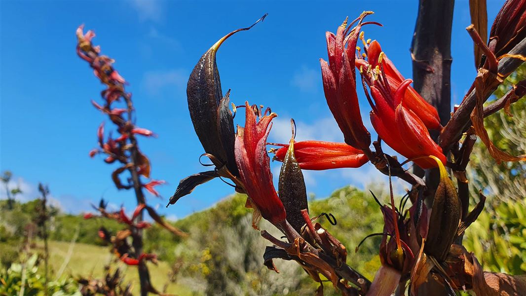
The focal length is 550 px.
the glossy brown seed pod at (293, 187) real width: 1 cm
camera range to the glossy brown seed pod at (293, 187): 21 cm
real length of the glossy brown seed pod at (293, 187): 4 cm
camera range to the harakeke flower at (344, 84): 21 cm
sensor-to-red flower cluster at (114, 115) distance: 86 cm
